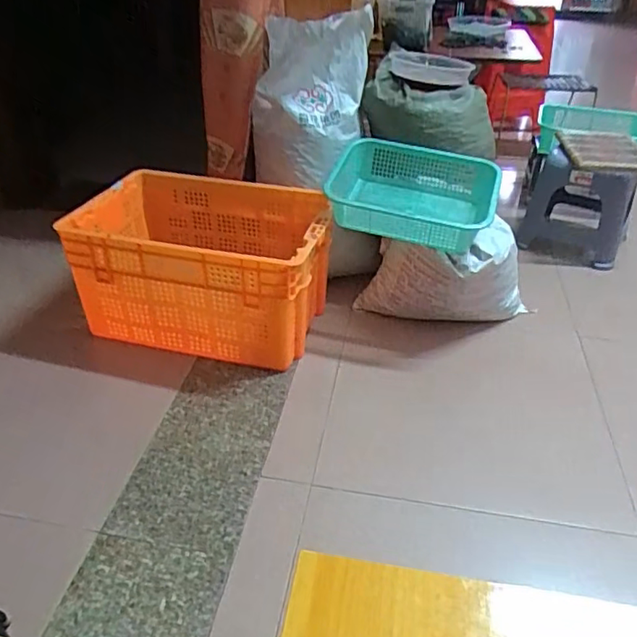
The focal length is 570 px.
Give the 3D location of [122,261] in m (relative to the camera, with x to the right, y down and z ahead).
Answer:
(-0.440, -0.128, 1.281)

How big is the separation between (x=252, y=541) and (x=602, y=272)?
1551 mm

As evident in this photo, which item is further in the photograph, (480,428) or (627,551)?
(480,428)

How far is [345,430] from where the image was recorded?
54.68 inches

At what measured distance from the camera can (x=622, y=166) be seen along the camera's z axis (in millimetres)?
1839

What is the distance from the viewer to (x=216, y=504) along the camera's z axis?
106.6cm

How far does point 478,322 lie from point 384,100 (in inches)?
25.36

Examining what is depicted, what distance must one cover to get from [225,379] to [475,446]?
1.996 ft

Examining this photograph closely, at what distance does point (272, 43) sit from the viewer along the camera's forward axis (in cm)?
135.5

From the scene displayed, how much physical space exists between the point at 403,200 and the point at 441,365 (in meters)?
0.46

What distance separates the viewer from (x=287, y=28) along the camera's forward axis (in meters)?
1.31

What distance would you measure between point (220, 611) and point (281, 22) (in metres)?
1.24

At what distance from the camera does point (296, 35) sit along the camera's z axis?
130.7cm

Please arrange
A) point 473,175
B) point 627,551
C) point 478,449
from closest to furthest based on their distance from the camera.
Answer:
1. point 627,551
2. point 478,449
3. point 473,175

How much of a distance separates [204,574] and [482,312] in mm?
957

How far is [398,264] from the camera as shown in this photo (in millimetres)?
1455

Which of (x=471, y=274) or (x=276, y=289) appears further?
(x=471, y=274)

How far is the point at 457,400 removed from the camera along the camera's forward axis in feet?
4.57

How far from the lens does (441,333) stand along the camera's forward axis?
5.154 feet

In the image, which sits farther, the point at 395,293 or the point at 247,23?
the point at 395,293

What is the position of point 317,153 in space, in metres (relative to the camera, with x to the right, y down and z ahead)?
(-0.003, -0.421, 1.449)

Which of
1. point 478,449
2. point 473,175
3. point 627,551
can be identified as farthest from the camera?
point 473,175

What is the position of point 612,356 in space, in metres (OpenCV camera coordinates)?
(0.841, 0.109, 1.628)
